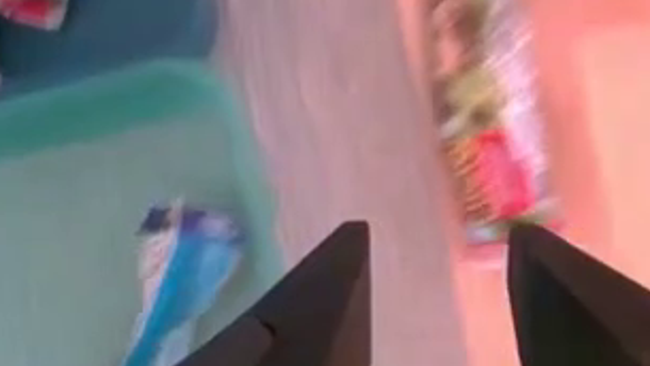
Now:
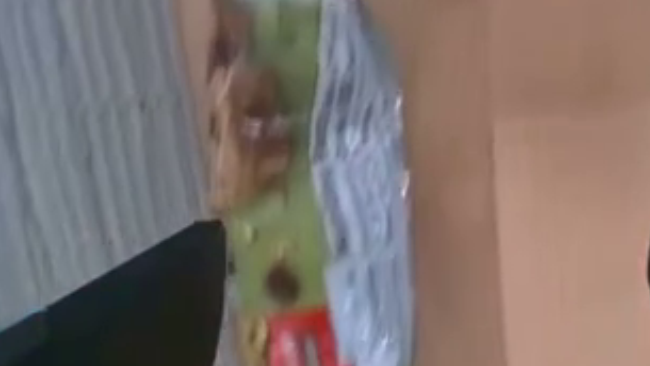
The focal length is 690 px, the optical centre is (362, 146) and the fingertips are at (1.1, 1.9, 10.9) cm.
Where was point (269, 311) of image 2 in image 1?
[473, 132]
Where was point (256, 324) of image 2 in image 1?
[464, 141]
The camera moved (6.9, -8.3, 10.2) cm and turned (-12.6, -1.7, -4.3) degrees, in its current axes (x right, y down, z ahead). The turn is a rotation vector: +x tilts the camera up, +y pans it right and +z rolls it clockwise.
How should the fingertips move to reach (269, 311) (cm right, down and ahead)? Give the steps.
In image 1: (473, 132)
Lens distortion: small
With the camera's turn undone = (473, 132) rotated by (12.6, 1.7, 4.3) degrees = (504, -14)
Shift in y = -14 - 311 = -325 px
Pixels from centre = -14 - 146 = -160 px
Depth = (focal length · move down - pixels from centre · move ahead) / shift = (690 · (-8.3) - (-160) · 10.2) / (-325) = (-5727 - (-1632)) / (-325) = -4095 / (-325) = 12.6 cm
Right of the camera = (x - centre x) · depth / focal length = (269 - 362) · 12.6 / 690 = -1.7 cm
Down from the camera = (y - centre y) · depth / focal length = (311 - 146) · 12.6 / 690 = 3.0 cm
From the fingertips = (right, down, depth) - fingertips = (-1.7, 3.0, 12.6) - (1.1, 1.9, 10.9) = (-2.8, 1.1, 1.7) cm
Would the fingertips close on that exact spot? maybe
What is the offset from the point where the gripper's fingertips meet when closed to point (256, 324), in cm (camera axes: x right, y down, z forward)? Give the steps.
In image 1: (464, 141)
Lens distortion: small
With the camera's turn undone = (464, 141) rotated by (12.6, 1.7, 4.3) degrees = (494, -5)
Shift in y = -5 - 324 = -329 px
Pixels from centre = -5 - 146 = -151 px
Depth = (focal length · move down - pixels from centre · move ahead) / shift = (690 · (-8.3) - (-151) · 10.2) / (-329) = (-5727 - (-1540.2)) / (-329) = -4186.8 / (-329) = 12.7 cm
Right of the camera = (x - centre x) · depth / focal length = (256 - 362) · 12.7 / 690 = -2.0 cm
Down from the camera = (y - centre y) · depth / focal length = (324 - 146) · 12.7 / 690 = 3.3 cm
From the fingertips = (right, down, depth) - fingertips = (-2.0, 3.3, 12.7) - (1.1, 1.9, 10.9) = (-3.1, 1.4, 1.8) cm
Would the fingertips close on that exact spot? no
